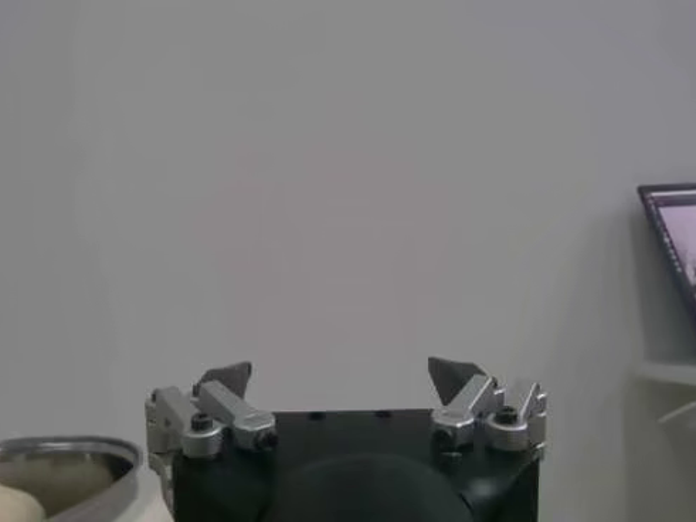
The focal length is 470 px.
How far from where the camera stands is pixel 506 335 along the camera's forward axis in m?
0.64

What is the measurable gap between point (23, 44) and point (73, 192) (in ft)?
0.77

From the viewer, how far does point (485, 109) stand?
0.68 metres

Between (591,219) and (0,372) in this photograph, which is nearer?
(0,372)

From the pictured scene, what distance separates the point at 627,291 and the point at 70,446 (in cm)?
70.4

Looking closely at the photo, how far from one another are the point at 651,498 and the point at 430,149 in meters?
0.56

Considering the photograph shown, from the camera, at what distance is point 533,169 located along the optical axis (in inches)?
26.62

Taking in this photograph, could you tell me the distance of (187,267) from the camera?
61.6 cm

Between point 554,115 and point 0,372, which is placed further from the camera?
point 554,115

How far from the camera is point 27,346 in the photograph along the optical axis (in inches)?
23.26

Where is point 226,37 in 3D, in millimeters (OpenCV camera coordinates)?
(-176, -321, 668)

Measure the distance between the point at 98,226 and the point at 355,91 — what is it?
0.40m

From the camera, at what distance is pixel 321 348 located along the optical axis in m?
0.62

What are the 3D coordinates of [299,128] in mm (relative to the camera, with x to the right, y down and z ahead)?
(-68, -184, 652)

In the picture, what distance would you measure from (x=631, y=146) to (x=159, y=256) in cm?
68.9

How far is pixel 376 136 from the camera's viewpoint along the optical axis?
0.66 m

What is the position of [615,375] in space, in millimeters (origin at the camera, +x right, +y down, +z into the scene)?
(369, 158, 652)

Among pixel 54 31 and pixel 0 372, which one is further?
pixel 54 31

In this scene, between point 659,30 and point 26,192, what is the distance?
94.8 centimetres

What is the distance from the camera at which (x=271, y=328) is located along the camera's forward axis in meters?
0.61

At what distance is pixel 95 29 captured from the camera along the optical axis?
0.66 m
